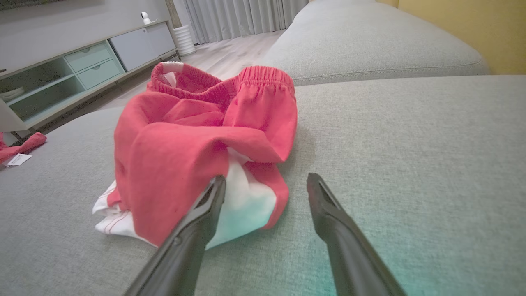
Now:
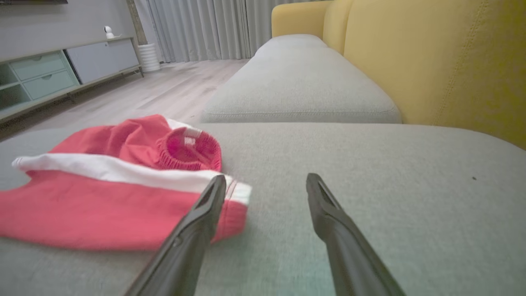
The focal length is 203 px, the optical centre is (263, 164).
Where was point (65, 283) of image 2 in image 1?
[146, 252]
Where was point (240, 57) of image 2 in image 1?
[273, 29]
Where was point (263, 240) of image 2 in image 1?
[374, 208]
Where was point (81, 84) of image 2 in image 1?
[126, 72]
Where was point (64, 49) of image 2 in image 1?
[108, 39]
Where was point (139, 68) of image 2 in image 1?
[176, 52]
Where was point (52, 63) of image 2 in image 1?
[99, 54]
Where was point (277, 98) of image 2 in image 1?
[333, 58]
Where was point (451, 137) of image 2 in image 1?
out of view
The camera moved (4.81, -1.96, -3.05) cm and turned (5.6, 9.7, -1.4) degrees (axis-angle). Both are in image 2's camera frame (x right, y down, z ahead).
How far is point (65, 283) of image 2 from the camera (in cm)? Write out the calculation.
Same point in image 1: (146, 252)
Lens distortion: too large to triangulate
Depth by eye ~ 14.8 cm
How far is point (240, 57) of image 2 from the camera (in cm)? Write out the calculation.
Same point in image 1: (273, 29)
Lens distortion: small
With the camera's turn undone = (273, 29) rotated by (-5.6, -9.7, 1.4) degrees = (242, 55)
Shift in x = 242 - 240 = 2 px, too small to triangulate
Depth by eye ~ 337.6 cm
